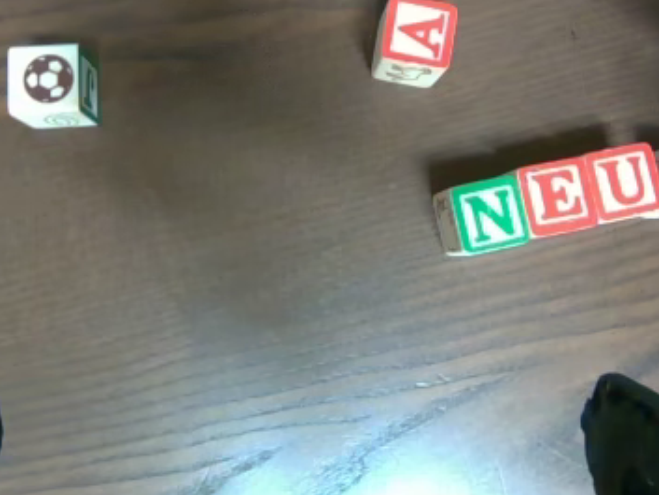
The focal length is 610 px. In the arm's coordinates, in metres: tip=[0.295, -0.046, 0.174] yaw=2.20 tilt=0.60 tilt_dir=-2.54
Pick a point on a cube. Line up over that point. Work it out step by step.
Cube: pixel (417, 32)
Spot straight below the gripper: (274, 330)
Offset right in the picture: about 0.059 m
Offset up in the picture: about 0.128 m
Picture right, in the arm's axes = (cos(yaw), sin(yaw)) = (cos(2.20), sin(2.20)) = (-0.589, 0.808)
Picture up, in the arm's axes = (-sin(yaw), cos(yaw)) = (-0.808, -0.589)
Move = offset right * picture right + offset up * picture up = 0.059 * (-0.589, 0.808) + 0.128 * (-0.808, -0.589) = (-0.138, -0.028) m
New position = tip + move = (0.295, -0.046) + (-0.138, -0.028) = (0.157, -0.074) m
Distance to move = sqrt((-0.138)^2 + (-0.028)^2) = 0.141 m
Already lined up (within 0.02 m)? 0.141 >= 0.02, so no
